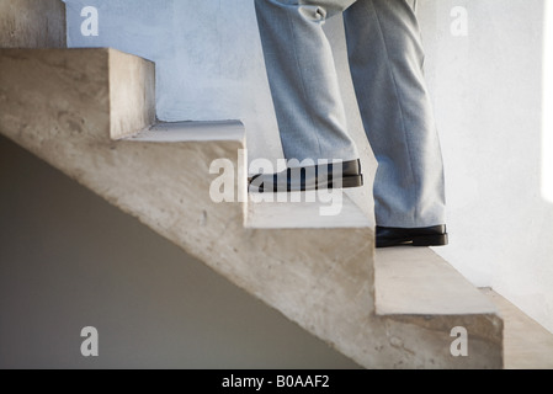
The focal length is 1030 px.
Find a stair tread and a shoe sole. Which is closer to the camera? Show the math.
Stair tread: at (303, 213), depth ≈ 238.1 cm
Shoe sole: at (324, 186), depth ≈ 262.6 cm
Comparison: 238.1 < 262.6
Closer: stair tread
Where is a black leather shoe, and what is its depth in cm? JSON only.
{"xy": [310, 177], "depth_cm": 260.8}
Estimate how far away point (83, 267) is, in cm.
232.8
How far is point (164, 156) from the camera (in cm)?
222.4
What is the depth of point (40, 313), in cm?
235.7
